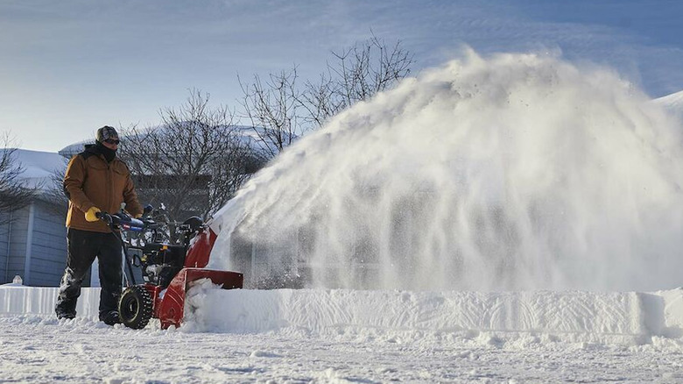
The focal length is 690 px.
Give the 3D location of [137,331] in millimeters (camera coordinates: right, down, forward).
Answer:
(-1604, 1101, 5438)

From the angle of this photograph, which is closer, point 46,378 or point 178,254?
point 46,378

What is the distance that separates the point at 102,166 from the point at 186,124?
44.8 feet

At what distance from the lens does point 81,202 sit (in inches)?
240

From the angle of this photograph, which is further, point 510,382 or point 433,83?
point 433,83

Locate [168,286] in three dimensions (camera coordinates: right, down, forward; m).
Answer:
(-1.45, 0.79, 5.77)

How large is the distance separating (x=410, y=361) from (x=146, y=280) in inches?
140

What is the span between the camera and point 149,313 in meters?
5.61

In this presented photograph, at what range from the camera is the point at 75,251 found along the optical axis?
636 cm

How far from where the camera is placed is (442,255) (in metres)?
14.1

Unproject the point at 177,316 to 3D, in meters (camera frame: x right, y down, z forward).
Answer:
(-1.32, 1.00, 5.53)

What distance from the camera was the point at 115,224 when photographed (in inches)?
239

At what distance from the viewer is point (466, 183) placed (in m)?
11.7

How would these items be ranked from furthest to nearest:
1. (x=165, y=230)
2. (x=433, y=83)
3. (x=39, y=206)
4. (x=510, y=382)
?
(x=39, y=206), (x=165, y=230), (x=433, y=83), (x=510, y=382)

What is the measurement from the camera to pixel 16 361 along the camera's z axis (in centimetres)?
337

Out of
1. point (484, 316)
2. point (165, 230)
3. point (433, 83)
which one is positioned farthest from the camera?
point (165, 230)

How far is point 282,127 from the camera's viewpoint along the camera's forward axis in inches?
703

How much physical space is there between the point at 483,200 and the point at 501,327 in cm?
819

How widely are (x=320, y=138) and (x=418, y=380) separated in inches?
194

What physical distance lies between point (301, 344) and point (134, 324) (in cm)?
188

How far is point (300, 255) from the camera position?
17562mm

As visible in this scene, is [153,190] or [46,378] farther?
[153,190]

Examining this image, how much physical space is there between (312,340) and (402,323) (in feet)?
2.09
